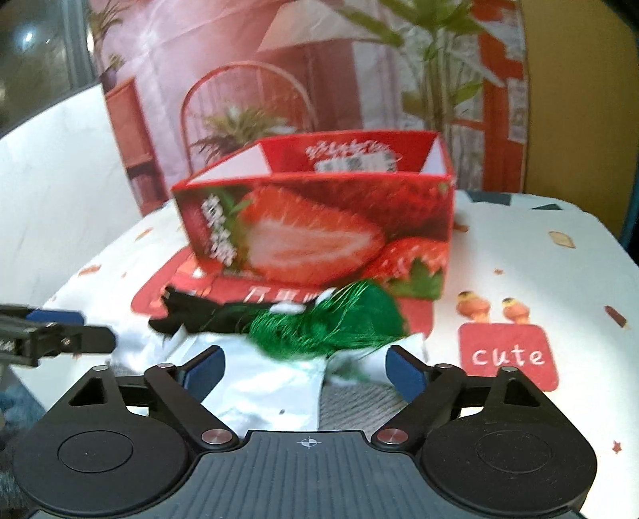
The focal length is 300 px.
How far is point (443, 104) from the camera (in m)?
0.52
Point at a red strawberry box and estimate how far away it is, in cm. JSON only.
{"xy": [331, 208], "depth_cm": 26.3}
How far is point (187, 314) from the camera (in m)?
0.27
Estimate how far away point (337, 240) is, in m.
0.28
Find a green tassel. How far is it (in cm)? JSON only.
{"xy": [360, 316], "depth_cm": 20.9}
